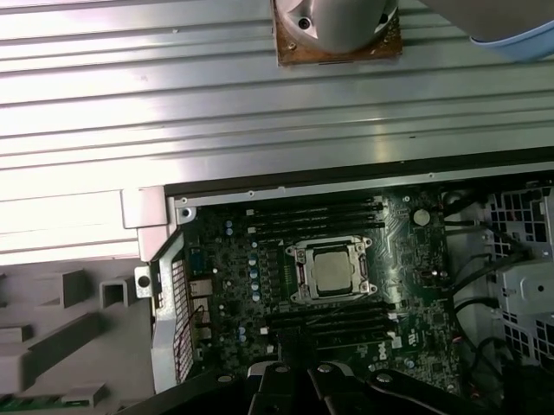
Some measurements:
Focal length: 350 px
The 3D distance between the spot at pixel column 109, row 271 and the cpu at pixel column 333, row 271 comes to 10.6 inches.
The scene depth at the spot at pixel column 357, row 332 is 15.8 inches.
The distance between the camera and the cpu at pixel column 333, row 271 comes out to 15.6 inches.
The spot at pixel column 205, row 245 lies at roughly 15.8 inches from the camera.
